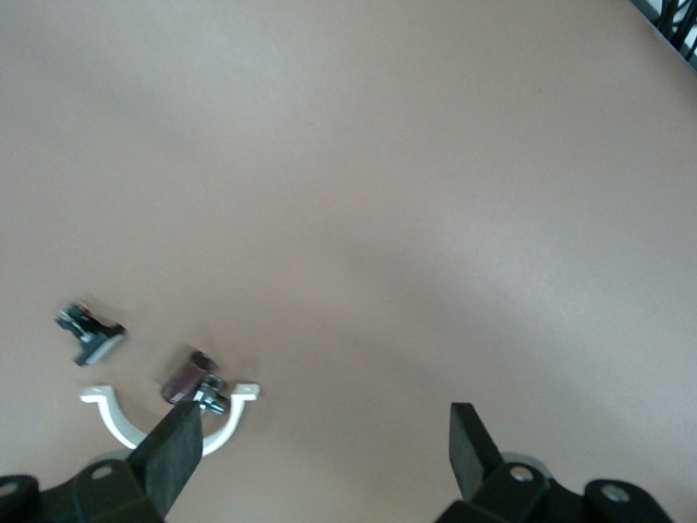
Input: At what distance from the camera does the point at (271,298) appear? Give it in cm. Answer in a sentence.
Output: The point at (271,298) appears at a camera distance of 48.5cm.
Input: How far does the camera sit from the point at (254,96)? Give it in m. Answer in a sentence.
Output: From where the picture was taken, the point at (254,96) is about 0.428m away.
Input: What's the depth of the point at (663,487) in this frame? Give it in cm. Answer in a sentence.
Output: The camera is separated from the point at (663,487) by 58.6cm.
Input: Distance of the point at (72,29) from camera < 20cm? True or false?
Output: false
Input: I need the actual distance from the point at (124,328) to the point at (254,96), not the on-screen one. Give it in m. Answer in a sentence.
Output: The point at (124,328) and the point at (254,96) are 0.300m apart.
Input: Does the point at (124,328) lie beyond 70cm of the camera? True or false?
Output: false
